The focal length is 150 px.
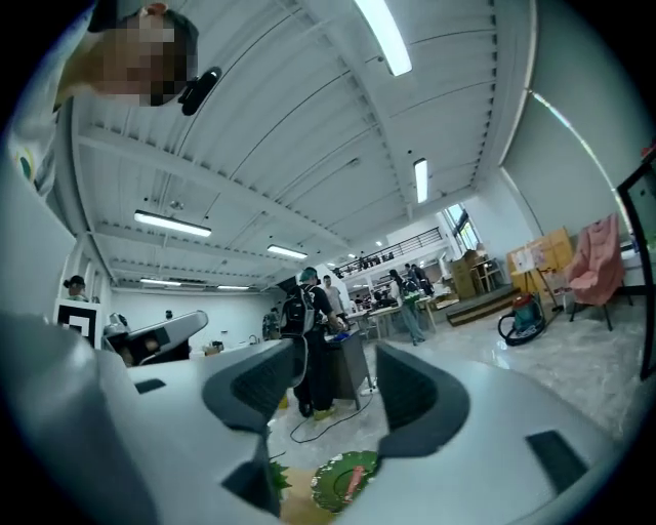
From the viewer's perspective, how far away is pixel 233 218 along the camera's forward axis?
7.916 ft

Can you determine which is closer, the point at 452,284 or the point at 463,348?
the point at 463,348

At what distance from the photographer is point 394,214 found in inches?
144.65

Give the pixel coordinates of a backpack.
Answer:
(306, 307)

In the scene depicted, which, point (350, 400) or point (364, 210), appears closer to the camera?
point (350, 400)

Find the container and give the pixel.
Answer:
(337, 490)

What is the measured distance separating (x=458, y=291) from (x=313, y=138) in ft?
15.40

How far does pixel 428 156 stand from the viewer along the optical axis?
6.492 feet

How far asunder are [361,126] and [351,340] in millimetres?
2405

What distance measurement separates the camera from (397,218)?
150.88 inches

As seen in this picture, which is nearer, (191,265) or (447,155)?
(447,155)

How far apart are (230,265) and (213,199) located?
2.68 metres

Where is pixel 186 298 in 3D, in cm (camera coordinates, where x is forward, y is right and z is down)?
(410.2, -483.2, 115.3)

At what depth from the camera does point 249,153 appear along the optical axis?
144.4cm

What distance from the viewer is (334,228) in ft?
12.07

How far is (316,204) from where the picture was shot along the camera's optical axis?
8.834ft

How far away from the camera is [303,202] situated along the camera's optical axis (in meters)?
2.56

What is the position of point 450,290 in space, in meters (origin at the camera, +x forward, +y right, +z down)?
(3.843, 3.549, 0.756)

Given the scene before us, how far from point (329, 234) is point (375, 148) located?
2212 mm
